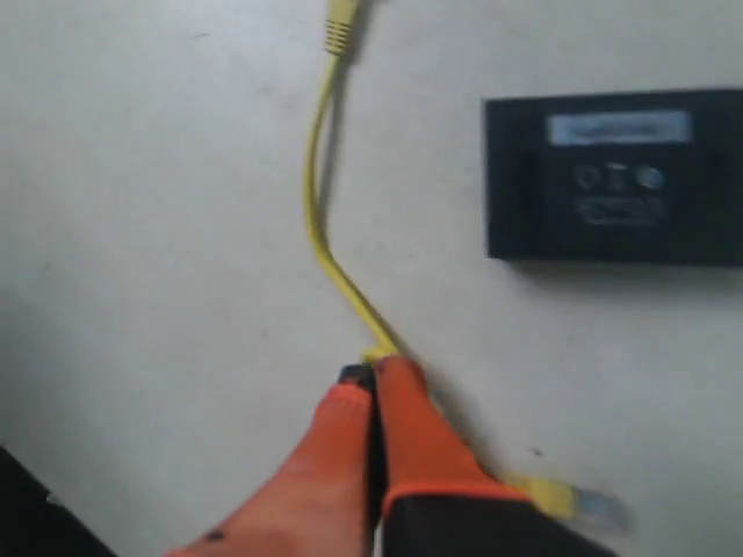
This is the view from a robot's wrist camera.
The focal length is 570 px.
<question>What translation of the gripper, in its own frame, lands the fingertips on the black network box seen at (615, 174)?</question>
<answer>right 7.7cm, up 3.4cm, forward 7.8cm</answer>
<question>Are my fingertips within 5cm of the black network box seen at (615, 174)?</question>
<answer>no</answer>
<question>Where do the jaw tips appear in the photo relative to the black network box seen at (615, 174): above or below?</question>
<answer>below</answer>
